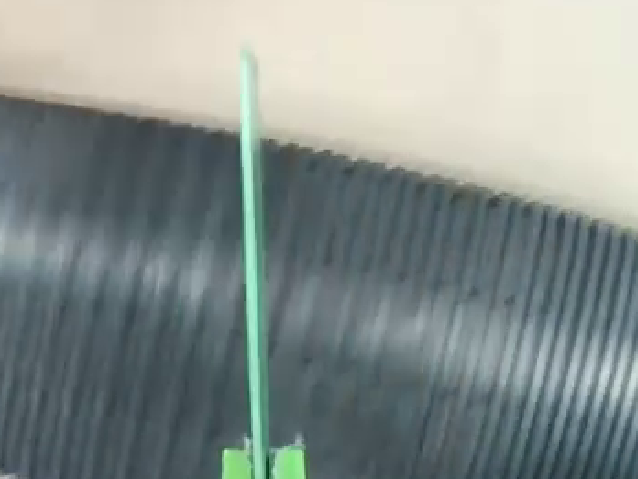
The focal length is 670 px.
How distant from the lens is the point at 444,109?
0.32m

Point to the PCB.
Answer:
(248, 265)

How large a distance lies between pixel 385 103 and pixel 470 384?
0.14 metres

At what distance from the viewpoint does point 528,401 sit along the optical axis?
284mm

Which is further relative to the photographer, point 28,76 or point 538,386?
point 28,76

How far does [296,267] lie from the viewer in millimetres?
290

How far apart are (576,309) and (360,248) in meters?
0.10

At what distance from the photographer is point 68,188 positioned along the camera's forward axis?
29.2 centimetres

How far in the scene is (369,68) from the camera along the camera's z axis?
0.32 m

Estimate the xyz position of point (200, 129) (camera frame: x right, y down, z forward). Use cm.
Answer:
(-5.2, -5.0, 29.3)

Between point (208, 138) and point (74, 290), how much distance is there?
0.303ft

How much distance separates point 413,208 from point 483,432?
0.343 feet

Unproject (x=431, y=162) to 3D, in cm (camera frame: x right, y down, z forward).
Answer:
(5.4, -3.7, 31.4)

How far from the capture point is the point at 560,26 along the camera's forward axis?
31.8 centimetres

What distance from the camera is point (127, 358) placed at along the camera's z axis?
0.29 meters

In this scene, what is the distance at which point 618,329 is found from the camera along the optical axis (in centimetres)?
28.5

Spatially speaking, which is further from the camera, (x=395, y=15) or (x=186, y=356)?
(x=395, y=15)
